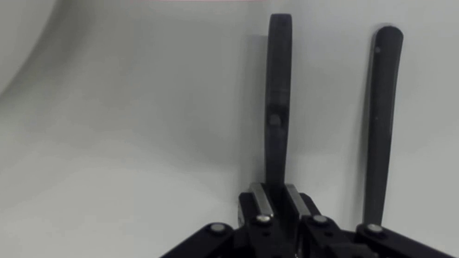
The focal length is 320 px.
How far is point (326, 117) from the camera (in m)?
0.17
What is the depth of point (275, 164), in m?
0.16
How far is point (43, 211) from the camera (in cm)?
15.5
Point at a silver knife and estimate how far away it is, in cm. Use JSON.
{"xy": [279, 69], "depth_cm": 14.9}
